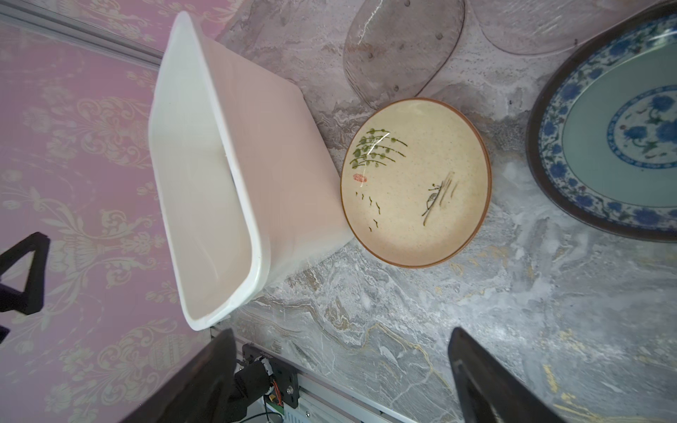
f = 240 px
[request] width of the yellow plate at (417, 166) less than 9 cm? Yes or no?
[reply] no
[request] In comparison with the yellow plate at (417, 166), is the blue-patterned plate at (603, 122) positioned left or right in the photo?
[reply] right
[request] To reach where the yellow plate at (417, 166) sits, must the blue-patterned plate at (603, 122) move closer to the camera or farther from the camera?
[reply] farther
